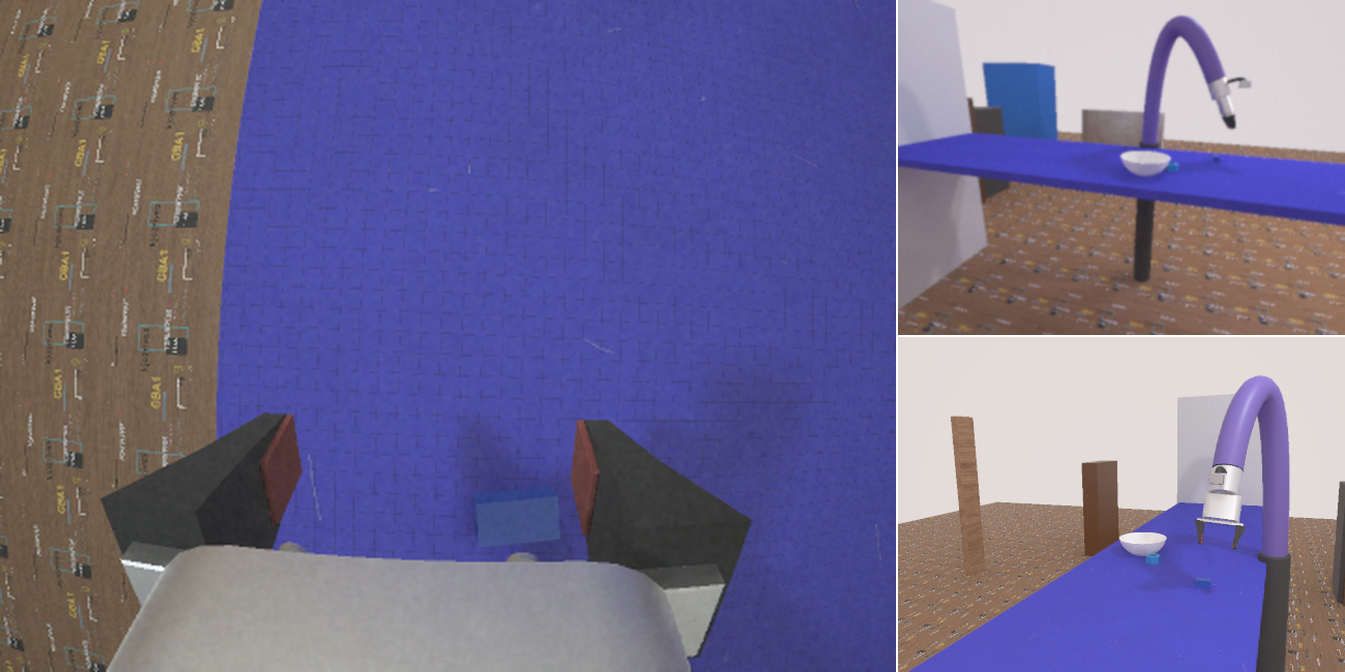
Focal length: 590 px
Estimate the distance from the camera to the block located at (515, 516).
A: 36.4 in B: 9.3 in C: 18.4 in D: 4.7 in
Answer:
B
Is point (679, 23) at less than 24 in from the camera?
A: No B: Yes
Answer:
B
depth of point (455, 355)
A: 6.7 in B: 10.1 in
Answer:
B
does point (346, 456) exceed 20 in in distance from the camera
A: No B: Yes
Answer:
A
Is point (831, 611) nearer than 5 in to the camera or not?
A: No B: Yes
Answer:
A
